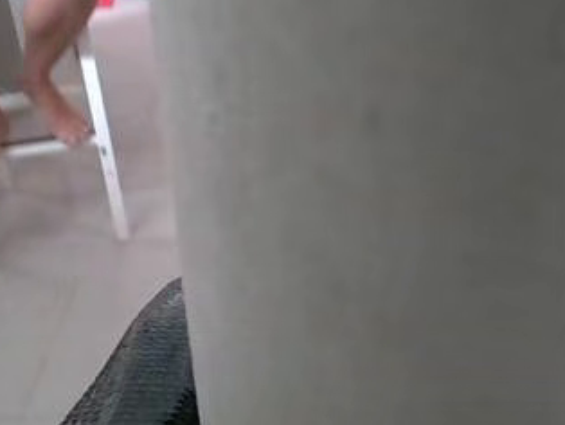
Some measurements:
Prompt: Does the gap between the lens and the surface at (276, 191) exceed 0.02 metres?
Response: Yes

